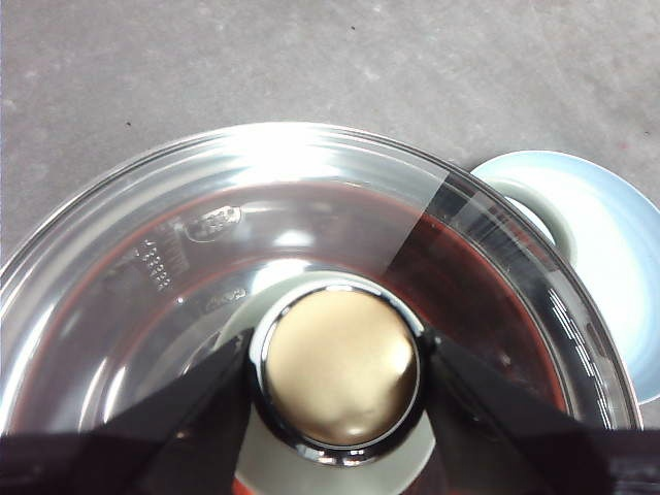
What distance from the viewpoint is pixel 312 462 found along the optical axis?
0.384 feet

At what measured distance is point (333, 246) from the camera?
0.22 m

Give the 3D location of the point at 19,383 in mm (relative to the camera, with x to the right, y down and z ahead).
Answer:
(-110, 47, 163)

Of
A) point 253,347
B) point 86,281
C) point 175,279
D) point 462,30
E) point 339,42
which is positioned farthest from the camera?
point 462,30

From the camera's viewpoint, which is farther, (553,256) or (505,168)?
(505,168)

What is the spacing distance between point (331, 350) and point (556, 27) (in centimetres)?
51.6

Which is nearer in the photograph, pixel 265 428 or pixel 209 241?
pixel 265 428

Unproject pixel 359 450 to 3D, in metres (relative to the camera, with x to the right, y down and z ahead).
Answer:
(0.005, 0.046, 0.107)

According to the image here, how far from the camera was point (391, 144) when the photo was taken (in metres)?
0.21

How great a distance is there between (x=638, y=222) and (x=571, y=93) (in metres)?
0.15

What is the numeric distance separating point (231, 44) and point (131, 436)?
0.41 m

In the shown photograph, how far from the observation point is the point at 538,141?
16.65 inches

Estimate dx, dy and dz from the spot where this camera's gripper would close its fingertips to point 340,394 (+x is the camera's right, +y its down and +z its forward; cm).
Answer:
(0.1, 0.7, -2.3)

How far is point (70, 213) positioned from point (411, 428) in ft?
0.48

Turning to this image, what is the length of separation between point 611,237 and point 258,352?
365mm

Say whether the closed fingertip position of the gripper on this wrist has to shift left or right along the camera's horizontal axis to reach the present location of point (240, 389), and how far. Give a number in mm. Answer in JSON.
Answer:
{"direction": "left", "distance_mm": 24}

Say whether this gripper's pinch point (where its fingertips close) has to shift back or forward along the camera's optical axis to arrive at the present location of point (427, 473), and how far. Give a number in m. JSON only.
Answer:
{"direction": "forward", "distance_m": 0.026}

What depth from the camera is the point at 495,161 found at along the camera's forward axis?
38.9 cm

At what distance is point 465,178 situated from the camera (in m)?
0.20

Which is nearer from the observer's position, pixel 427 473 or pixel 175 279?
pixel 427 473

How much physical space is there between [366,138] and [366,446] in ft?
0.44

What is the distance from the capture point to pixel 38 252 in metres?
0.17

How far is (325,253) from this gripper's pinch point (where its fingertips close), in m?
0.09

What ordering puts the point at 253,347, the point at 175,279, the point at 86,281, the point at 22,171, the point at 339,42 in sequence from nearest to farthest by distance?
the point at 253,347 → the point at 86,281 → the point at 175,279 → the point at 22,171 → the point at 339,42

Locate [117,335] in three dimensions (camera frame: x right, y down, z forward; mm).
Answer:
(-90, 36, 192)

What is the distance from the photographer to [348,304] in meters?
0.12

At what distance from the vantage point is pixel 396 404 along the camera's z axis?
0.11m
